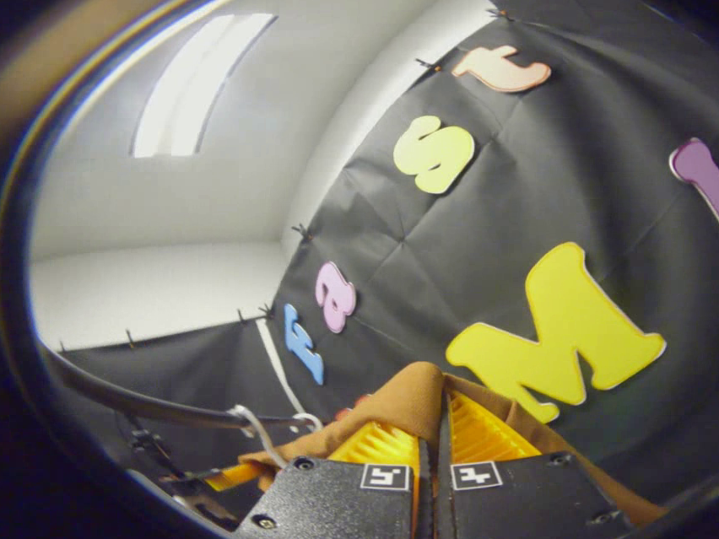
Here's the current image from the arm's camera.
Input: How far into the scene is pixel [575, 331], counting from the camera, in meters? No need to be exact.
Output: 0.31
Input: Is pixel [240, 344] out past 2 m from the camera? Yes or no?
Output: No.
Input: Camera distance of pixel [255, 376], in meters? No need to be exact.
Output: 1.05
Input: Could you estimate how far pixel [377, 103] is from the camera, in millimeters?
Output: 1391
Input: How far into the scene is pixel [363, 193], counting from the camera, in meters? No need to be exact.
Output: 0.80
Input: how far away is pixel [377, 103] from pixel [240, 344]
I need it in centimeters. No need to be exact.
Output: 168
